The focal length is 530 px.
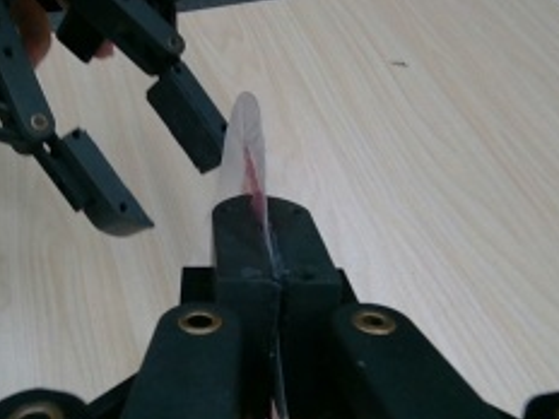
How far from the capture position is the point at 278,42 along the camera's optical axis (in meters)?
0.458

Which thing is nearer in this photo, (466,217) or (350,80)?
(466,217)

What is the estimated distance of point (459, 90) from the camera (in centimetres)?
45.7

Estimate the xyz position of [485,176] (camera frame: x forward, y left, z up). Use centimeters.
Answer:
(40.9, -15.0, 2.4)

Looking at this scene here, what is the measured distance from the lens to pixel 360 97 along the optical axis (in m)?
0.435

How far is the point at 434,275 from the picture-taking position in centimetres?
35.5

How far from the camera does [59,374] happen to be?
279mm

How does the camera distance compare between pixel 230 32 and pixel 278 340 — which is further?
pixel 230 32

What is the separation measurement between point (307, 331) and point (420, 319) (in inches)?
10.67

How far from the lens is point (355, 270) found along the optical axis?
34.7 centimetres

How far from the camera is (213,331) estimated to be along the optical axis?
2.78 inches

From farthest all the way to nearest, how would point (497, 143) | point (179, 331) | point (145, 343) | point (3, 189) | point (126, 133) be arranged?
point (497, 143) → point (126, 133) → point (3, 189) → point (145, 343) → point (179, 331)

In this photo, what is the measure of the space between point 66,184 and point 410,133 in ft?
1.024

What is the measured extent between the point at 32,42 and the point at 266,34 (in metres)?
0.292

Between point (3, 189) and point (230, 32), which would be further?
point (230, 32)

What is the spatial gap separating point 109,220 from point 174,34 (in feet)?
0.246

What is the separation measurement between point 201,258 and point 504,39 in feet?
1.177

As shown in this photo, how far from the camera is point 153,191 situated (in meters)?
0.355

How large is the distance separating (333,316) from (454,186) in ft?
1.124

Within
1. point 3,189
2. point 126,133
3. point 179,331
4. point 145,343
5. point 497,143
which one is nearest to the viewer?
point 179,331

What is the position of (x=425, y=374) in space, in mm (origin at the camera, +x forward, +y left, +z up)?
(65, -17, -20)

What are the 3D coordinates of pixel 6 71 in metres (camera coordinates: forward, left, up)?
(0.150, 0.084, 0.043)

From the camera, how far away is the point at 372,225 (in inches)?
14.51
